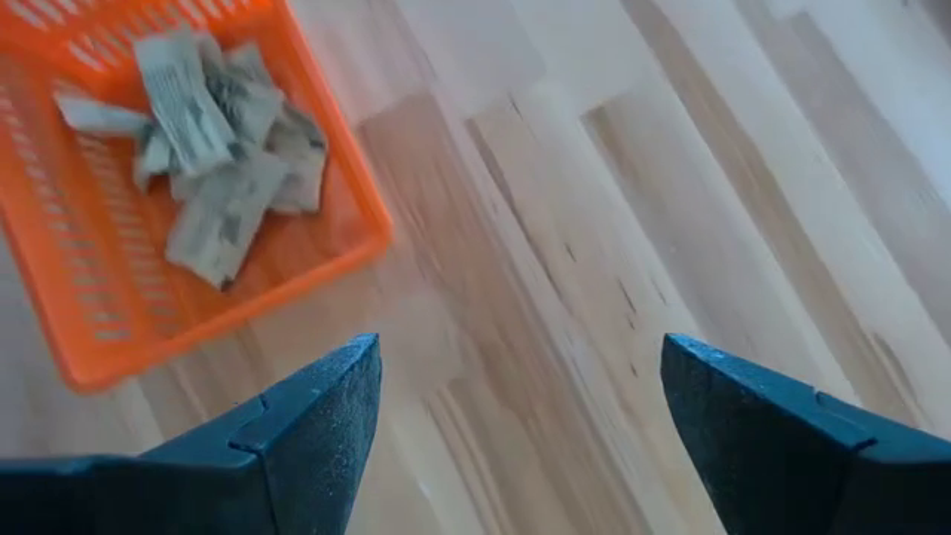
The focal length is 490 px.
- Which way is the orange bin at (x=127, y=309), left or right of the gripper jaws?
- Left
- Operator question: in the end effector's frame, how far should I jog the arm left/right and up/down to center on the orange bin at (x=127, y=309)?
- 5.6 in left, then 0.8 in down
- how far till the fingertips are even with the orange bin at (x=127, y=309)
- ~2.5 in
